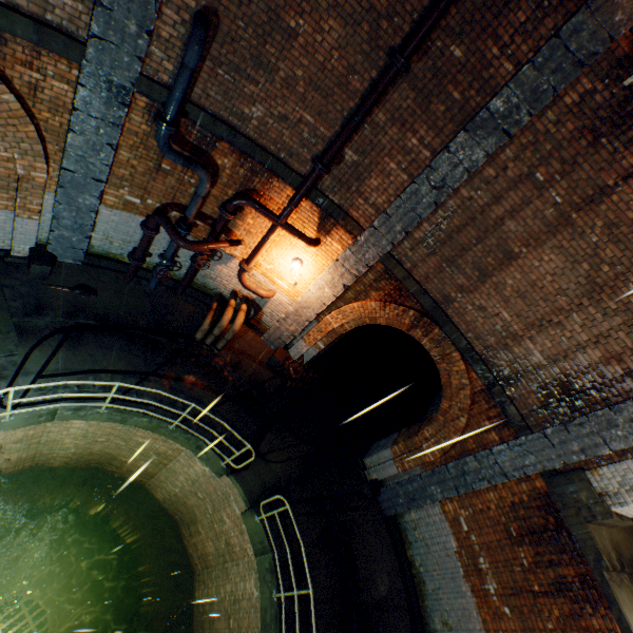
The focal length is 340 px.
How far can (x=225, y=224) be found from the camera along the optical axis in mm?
7506

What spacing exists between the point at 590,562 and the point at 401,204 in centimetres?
724

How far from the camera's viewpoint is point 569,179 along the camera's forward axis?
5841 millimetres

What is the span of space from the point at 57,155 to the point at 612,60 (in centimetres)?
899

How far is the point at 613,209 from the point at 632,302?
1609 mm

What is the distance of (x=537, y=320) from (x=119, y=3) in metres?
8.40

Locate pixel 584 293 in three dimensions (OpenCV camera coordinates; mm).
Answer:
(4888, -413, 6158)

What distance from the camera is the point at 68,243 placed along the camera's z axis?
721 centimetres

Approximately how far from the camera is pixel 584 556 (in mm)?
5850

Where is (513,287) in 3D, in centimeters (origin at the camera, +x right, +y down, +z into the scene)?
(395, -58, 678)

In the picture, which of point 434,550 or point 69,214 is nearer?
point 69,214

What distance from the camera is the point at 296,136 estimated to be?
6.45m

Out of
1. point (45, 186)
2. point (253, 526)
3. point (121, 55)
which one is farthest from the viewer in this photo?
point (253, 526)

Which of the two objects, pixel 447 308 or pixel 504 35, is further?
pixel 447 308

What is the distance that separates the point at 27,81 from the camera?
4.94 m

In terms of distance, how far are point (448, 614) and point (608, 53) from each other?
10.8 m

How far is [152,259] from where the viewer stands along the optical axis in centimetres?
835

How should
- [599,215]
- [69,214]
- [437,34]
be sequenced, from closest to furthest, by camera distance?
[437,34], [599,215], [69,214]

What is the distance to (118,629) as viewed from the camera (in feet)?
41.4

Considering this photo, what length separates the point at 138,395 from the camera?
738 centimetres

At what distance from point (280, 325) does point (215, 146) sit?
4670mm

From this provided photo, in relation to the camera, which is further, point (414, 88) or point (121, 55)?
point (414, 88)

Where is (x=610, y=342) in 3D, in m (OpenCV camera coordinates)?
(5.23, 0.46, 6.02)
